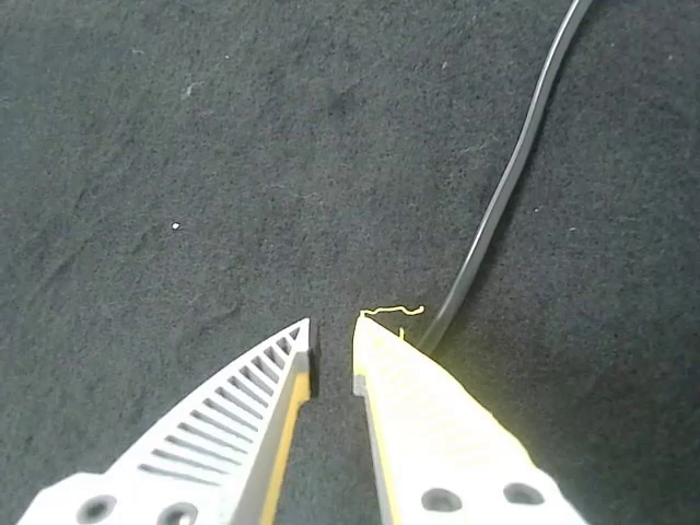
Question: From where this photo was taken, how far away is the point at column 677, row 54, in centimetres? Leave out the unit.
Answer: 14.1

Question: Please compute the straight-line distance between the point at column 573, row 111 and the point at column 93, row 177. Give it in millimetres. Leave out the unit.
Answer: 163

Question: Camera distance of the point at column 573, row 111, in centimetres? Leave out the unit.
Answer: 14.5

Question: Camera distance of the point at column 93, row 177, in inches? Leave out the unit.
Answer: 7.2

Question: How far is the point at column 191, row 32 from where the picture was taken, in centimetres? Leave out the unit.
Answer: 18.6

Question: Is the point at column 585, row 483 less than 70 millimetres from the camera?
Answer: No

